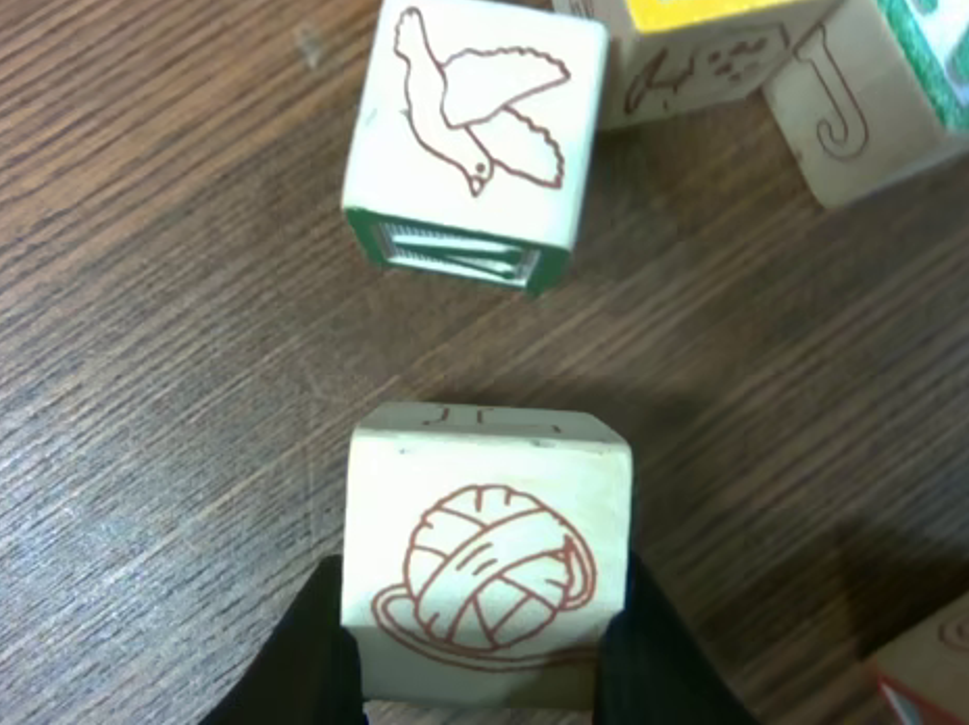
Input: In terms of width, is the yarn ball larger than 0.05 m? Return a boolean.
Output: false
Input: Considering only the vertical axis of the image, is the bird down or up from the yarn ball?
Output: up
